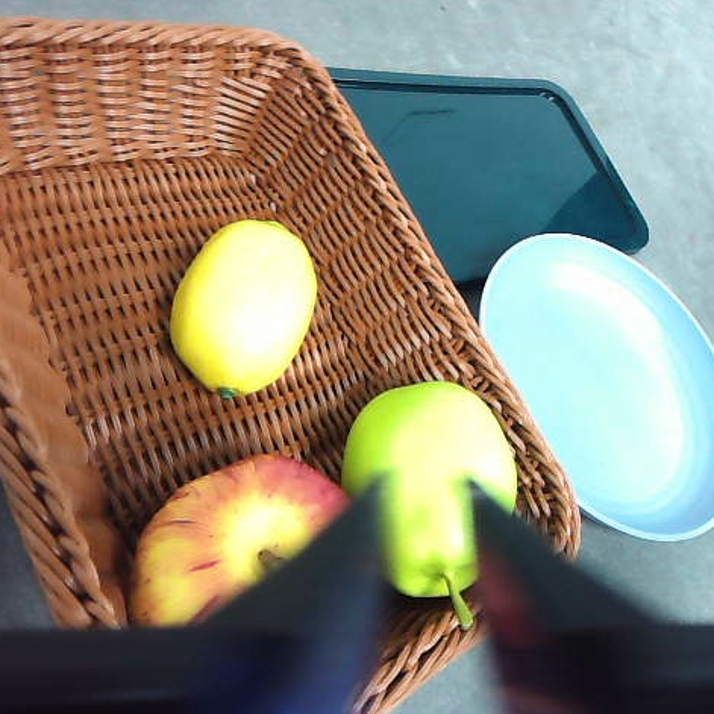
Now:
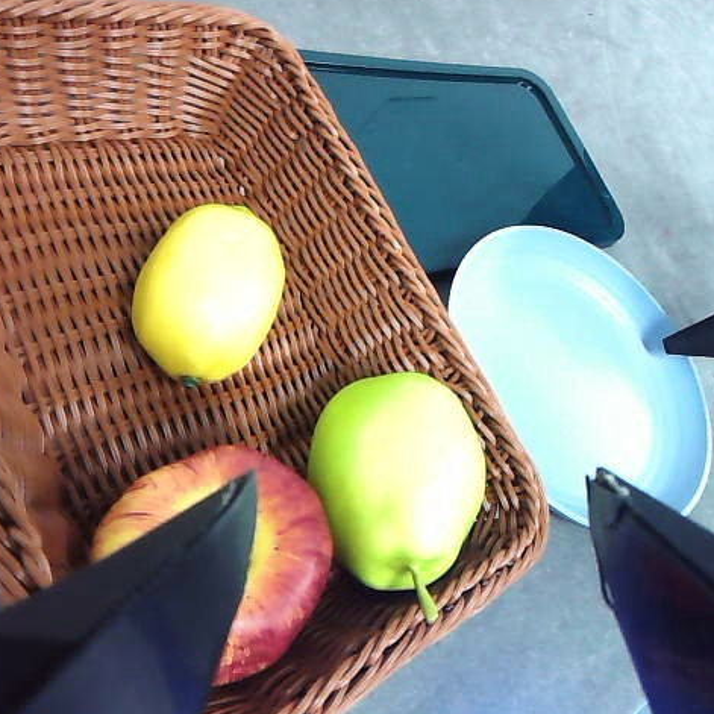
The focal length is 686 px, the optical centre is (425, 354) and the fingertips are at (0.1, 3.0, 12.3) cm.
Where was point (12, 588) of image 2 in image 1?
[62, 594]
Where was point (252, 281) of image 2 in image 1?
[285, 294]
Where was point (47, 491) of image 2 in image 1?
[92, 501]
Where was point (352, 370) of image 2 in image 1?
[382, 380]
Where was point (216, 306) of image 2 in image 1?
[252, 319]
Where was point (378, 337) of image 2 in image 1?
[407, 347]
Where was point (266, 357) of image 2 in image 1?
[298, 368]
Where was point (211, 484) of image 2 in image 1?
[252, 492]
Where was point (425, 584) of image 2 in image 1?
[459, 590]
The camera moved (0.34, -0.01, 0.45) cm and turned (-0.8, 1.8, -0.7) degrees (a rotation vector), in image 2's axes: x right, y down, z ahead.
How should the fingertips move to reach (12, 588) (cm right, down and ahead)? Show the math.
Same point in image 1: (62, 594)
Lens distortion: small
With the camera's turn undone = (62, 594) rotated by (0.8, -1.8, 0.7) degrees = (33, 583)
Parallax in x = 33 - 12 = 21 px
Pixels from centre = 33 - 425 = -392 px
Depth = (focal length * move right - pixels from centre * move ahead) / parallax = (686 * 0.34 - (-392) * 0.45) / 21 = (233.24 - (-176.4)) / 21 = 409.64 / 21 = 19.5 cm
Right of the camera = (x - centre x) * depth / focal length = (12 - 425) * 19.5 / 686 = -11.7 cm
Down from the camera = (y - centre y) * depth / focal length = (588 - 354) * 19.5 / 686 = 6.7 cm
From the fingertips = (right, down, depth) - fingertips = (-11.7, 6.7, 19.5) - (0.1, 3.0, 12.3) = (-11.8, 3.7, 7.2) cm
Between the fingers? no
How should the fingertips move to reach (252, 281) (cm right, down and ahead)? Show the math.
Same point in image 1: (285, 294)
Lens distortion: small
With the camera's turn undone = (285, 294) rotated by (0.8, -1.8, 0.7) degrees = (263, 282)
Parallax in x = 263 - 252 = 11 px
Pixels from centre = 263 - 425 = -162 px
Depth = (focal length * move right - pixels from centre * move ahead) / parallax = (686 * 0.34 - (-162) * 0.45) / 11 = (233.24 - (-72.9)) / 11 = 306.14 / 11 = 27.8 cm
Right of the camera = (x - centre x) * depth / focal length = (252 - 425) * 27.8 / 686 = -7.0 cm
Down from the camera = (y - centre y) * depth / focal length = (281 - 354) * 27.8 / 686 = -3.0 cm
From the fingertips = (right, down, depth) - fingertips = (-7.0, -3.0, 27.8) - (0.1, 3.0, 12.3) = (-7.1, -6.0, 15.5) cm
Between the fingers? no
